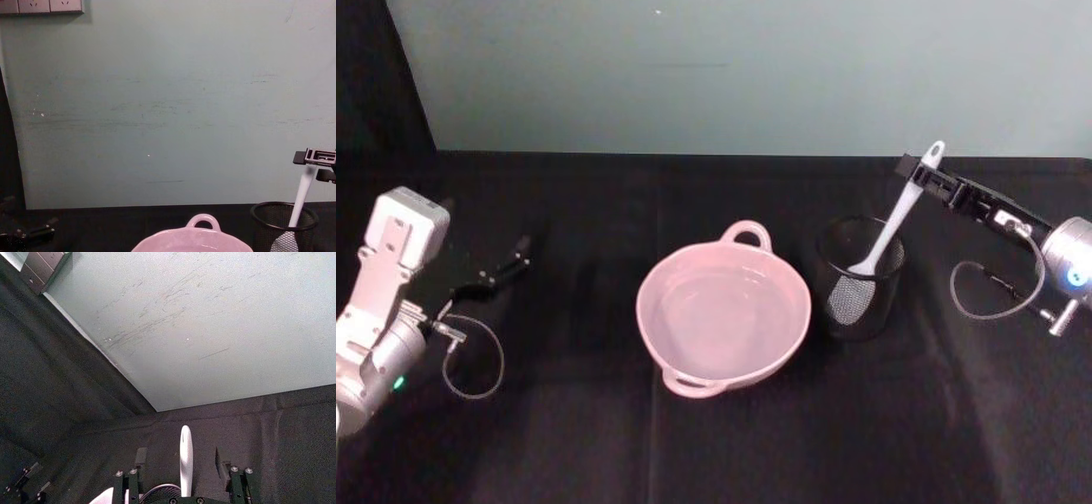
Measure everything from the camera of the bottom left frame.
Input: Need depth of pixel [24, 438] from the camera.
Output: 81.6 cm
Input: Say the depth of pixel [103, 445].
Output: 60.6 cm
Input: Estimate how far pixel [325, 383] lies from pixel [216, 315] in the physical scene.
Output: 41.3 cm
